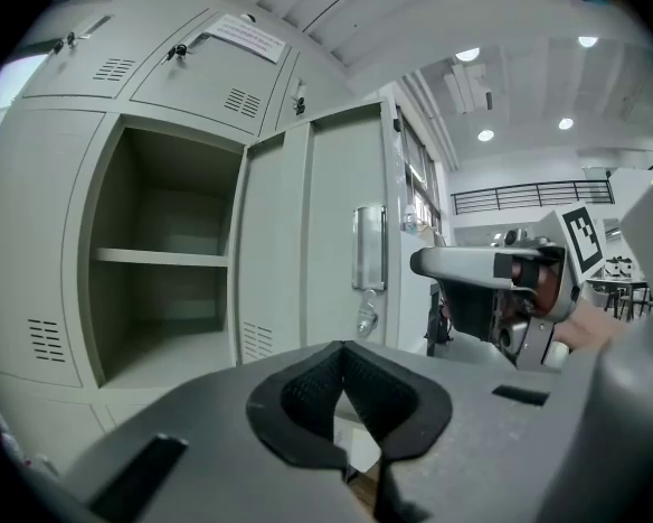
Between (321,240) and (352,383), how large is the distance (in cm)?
15.2

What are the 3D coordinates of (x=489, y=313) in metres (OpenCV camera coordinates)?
(0.164, 0.053, 0.125)

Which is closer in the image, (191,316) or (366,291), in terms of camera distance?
(366,291)

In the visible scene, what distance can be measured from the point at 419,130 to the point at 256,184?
5.34 meters

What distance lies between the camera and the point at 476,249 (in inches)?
3.99

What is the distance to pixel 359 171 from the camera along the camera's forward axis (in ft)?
0.59

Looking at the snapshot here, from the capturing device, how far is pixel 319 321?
197 millimetres

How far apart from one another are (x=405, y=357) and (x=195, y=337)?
52.3cm

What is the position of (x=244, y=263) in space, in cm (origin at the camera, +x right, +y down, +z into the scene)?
(-13.7, 0.4, 26.9)

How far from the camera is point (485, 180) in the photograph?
4015 millimetres

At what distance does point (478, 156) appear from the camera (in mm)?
4096

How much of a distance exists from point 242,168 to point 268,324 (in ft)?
0.89

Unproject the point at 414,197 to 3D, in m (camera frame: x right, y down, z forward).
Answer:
(1.654, -1.219, 2.846)

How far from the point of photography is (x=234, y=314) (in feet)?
0.85

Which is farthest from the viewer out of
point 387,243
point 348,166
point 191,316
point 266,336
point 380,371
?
point 191,316

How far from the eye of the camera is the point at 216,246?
571 mm

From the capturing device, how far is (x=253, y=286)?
0.835 ft

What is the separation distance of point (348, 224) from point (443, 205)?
5900 millimetres

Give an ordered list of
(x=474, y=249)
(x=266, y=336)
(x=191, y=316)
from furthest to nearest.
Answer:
(x=191, y=316), (x=266, y=336), (x=474, y=249)

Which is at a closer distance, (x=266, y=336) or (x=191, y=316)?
(x=266, y=336)

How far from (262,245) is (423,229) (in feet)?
6.84

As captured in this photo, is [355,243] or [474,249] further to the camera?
[355,243]

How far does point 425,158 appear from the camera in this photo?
13.339 feet
